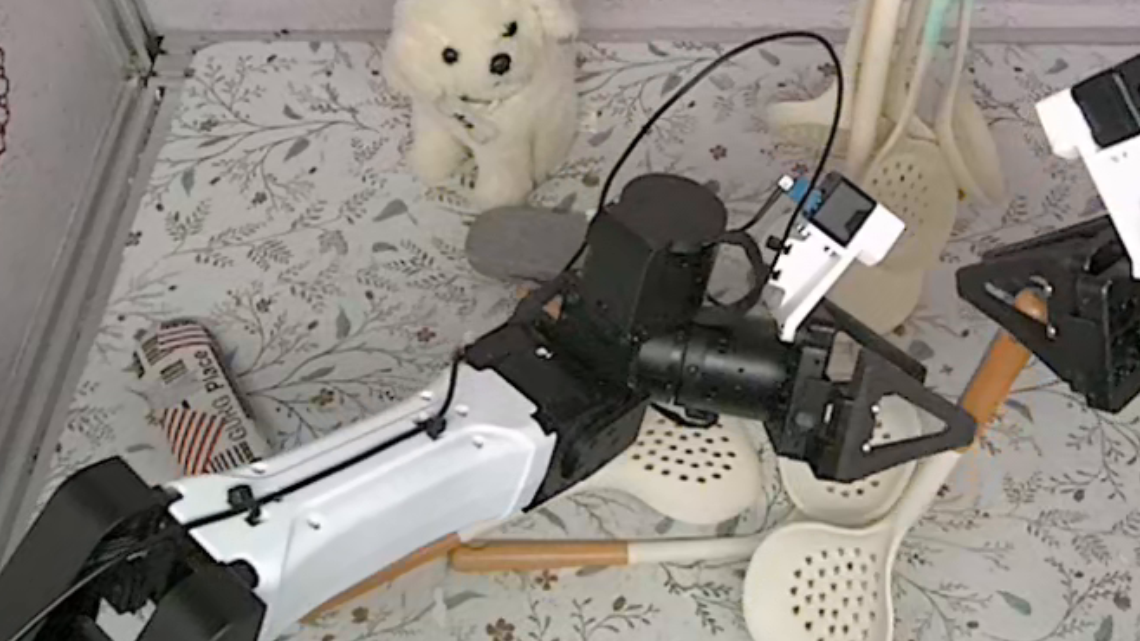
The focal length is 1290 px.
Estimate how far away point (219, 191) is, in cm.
112.5
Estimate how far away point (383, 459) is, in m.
0.54
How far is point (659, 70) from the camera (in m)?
1.22
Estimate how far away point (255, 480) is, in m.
0.51
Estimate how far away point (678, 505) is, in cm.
92.0
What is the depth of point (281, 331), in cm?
103.3
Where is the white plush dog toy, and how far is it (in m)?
(479, 58), 0.981 m
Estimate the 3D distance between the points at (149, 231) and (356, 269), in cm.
18.6
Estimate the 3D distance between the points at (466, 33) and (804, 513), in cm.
43.5
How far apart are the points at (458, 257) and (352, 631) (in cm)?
31.2
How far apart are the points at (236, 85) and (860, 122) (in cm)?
62.2
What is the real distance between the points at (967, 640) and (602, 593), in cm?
25.2
